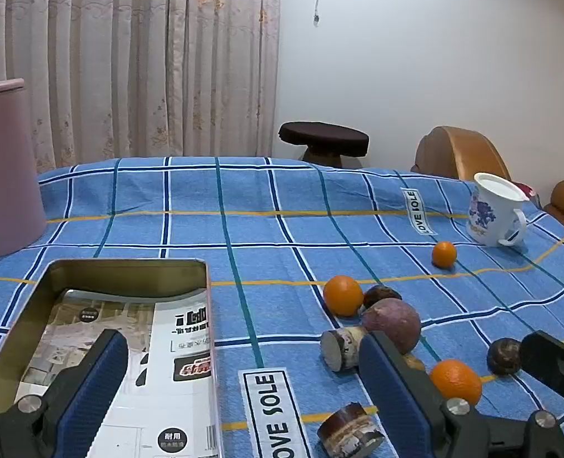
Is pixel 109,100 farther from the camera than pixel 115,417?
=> Yes
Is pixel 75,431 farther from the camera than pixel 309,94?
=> No
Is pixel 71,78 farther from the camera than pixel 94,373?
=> Yes
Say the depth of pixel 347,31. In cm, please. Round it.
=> 232
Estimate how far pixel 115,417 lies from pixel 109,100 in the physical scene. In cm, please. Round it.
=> 127
